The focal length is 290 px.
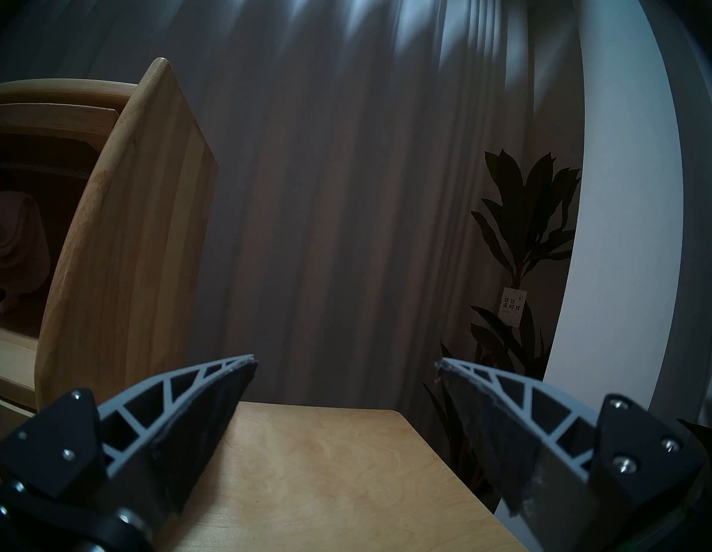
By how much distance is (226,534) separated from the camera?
0.779 ft

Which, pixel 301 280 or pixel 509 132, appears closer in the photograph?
pixel 301 280

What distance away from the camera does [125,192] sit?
7.12 inches

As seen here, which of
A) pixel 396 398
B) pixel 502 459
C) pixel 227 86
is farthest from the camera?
pixel 396 398

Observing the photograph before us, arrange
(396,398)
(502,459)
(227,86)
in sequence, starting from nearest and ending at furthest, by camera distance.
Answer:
(502,459)
(227,86)
(396,398)

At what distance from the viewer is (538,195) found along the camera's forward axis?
1.028 m

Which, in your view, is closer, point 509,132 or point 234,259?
point 234,259

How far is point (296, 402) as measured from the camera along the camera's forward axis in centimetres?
113.0

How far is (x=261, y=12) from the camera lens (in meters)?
1.002

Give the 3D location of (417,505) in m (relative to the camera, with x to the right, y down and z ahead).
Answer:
(0.081, 0.299, 0.337)

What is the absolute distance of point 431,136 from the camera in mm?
1250

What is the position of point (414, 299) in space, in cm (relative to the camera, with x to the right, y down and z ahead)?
(25.5, 10.1, 125.4)

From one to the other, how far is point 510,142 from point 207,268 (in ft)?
5.214

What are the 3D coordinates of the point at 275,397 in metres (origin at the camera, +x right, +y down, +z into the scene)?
(-0.321, 0.488, 1.112)

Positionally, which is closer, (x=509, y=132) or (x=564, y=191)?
(x=564, y=191)

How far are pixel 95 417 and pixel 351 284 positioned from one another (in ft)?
3.680

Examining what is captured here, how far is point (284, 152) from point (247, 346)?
753 millimetres

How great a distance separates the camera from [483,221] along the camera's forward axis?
118.3 centimetres

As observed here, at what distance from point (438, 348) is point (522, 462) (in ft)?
4.388

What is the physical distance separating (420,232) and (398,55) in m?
0.814

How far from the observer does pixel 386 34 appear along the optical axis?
1160mm

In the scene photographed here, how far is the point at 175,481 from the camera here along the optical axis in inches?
2.42

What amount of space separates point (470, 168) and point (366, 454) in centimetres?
130.9
